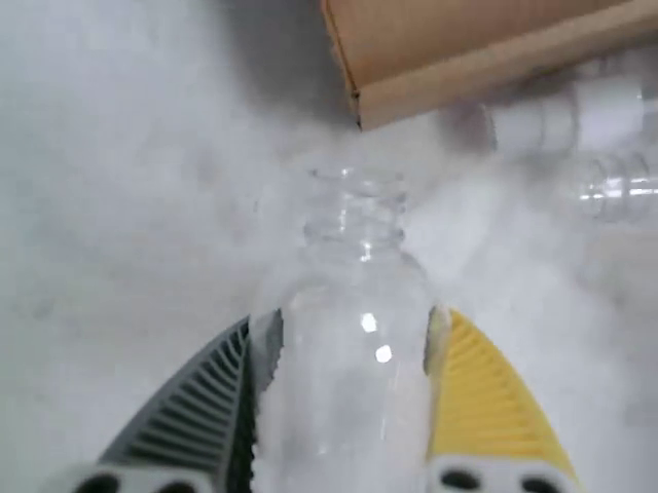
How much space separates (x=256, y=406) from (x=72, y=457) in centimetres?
9.0

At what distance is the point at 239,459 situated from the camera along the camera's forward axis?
110 mm

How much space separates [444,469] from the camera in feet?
0.315

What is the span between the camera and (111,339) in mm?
168

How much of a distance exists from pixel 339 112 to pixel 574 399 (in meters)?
0.132

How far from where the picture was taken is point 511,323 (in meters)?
0.166

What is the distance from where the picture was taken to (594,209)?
16.1cm

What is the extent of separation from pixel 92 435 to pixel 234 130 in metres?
0.122

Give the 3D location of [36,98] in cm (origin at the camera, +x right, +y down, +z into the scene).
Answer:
(-10.1, -5.2, 16.0)

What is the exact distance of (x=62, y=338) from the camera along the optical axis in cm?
16.8

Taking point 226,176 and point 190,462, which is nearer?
point 190,462

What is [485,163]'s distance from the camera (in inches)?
6.31

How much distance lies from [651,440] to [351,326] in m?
0.132

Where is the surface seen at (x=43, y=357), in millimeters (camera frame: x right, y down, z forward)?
(-104, 40, 168)

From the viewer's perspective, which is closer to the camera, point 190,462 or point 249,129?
point 190,462

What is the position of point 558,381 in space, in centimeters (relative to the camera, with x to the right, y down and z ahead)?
(8.2, 4.8, 16.7)

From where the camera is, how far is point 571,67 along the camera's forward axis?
15.4 centimetres

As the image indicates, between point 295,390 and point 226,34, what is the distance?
0.118 metres

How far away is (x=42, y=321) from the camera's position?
0.167 metres

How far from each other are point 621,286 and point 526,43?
101 millimetres
